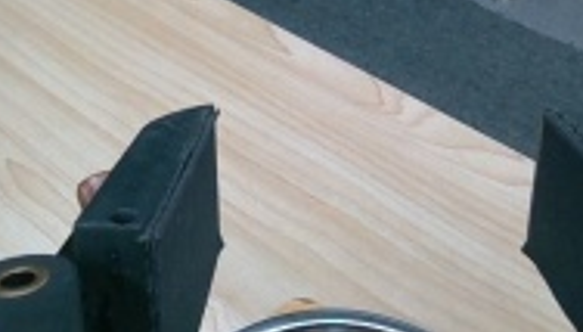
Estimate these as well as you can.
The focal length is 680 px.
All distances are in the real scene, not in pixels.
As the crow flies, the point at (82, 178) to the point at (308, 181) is 0.4 ft.
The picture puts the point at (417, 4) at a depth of 4.8 ft.
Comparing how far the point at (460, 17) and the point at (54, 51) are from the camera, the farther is the point at (460, 17).
